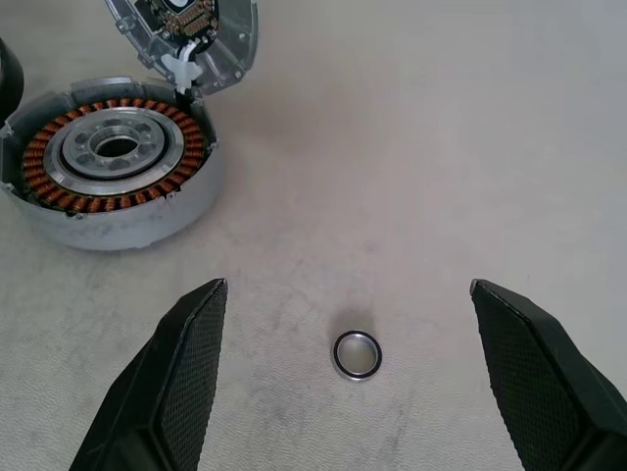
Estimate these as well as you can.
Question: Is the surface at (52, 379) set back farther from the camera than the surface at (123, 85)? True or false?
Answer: false

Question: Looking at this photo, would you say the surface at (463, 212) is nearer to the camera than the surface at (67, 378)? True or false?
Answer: false

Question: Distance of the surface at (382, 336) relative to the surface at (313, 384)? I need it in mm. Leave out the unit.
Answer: 35

